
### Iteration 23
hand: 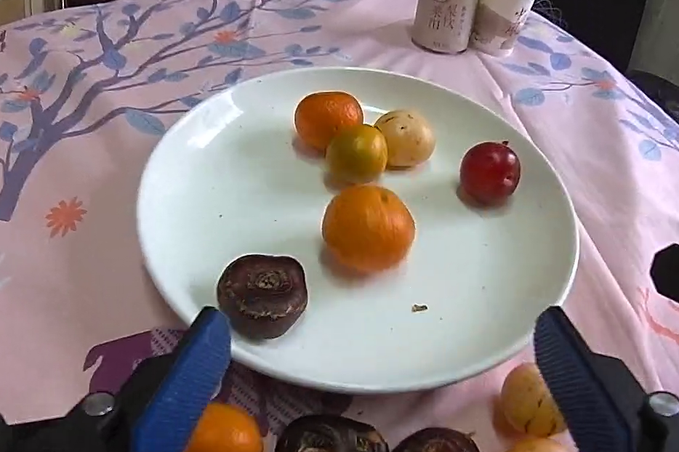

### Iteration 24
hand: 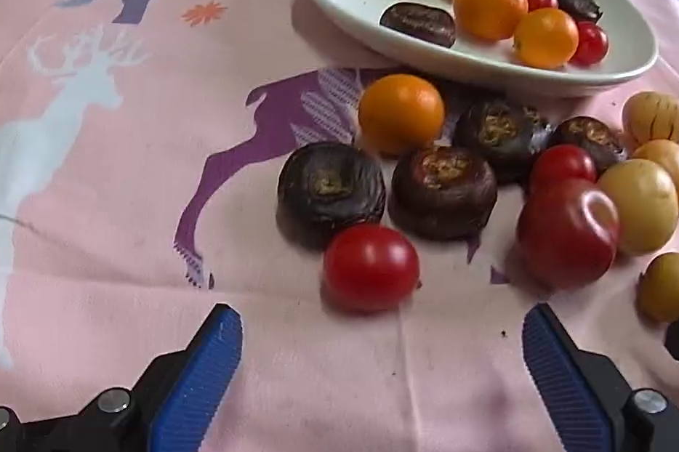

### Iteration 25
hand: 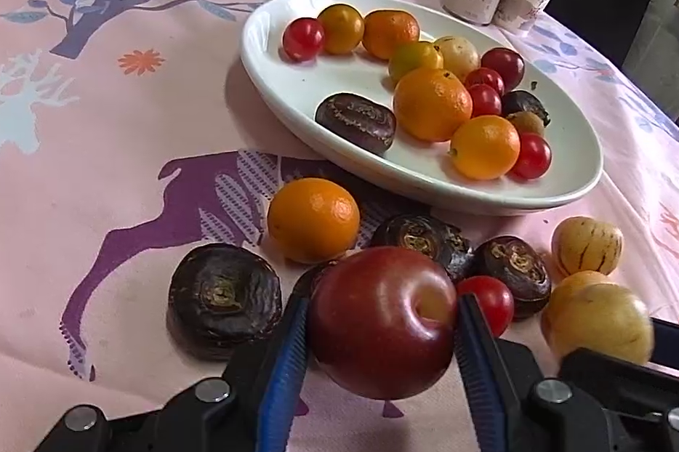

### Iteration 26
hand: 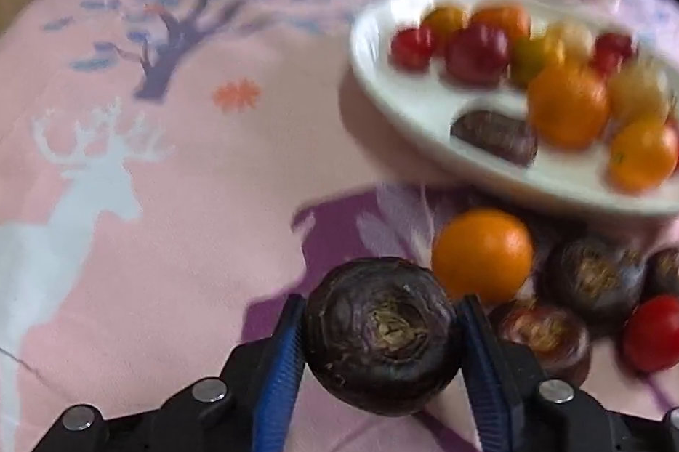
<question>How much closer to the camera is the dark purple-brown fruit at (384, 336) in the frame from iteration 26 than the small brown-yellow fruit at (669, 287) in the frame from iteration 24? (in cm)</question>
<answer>4.1</answer>
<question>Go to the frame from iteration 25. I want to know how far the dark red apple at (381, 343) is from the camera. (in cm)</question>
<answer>10.0</answer>
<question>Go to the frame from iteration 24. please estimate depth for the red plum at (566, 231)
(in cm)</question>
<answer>14.0</answer>
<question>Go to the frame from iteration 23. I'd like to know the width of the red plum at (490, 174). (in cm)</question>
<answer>3.9</answer>
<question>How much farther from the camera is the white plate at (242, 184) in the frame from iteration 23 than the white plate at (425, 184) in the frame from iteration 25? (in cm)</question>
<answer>8.1</answer>
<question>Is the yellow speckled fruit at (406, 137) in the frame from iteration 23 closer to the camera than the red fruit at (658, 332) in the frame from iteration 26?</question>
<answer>no</answer>
